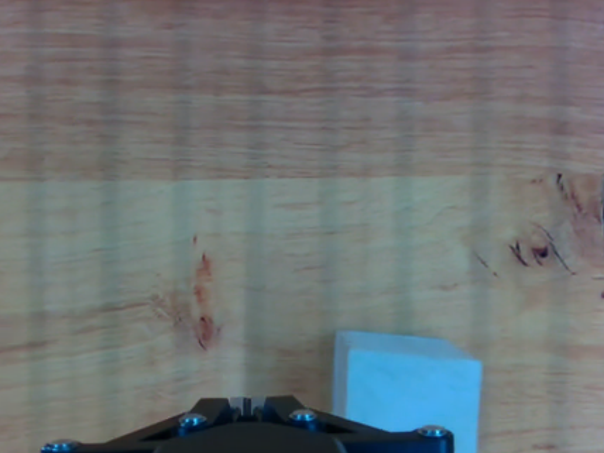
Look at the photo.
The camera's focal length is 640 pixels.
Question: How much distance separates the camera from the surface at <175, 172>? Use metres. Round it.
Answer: 0.35

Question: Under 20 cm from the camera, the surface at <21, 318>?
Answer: Nope

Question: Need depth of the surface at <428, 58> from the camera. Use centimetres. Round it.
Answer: 35

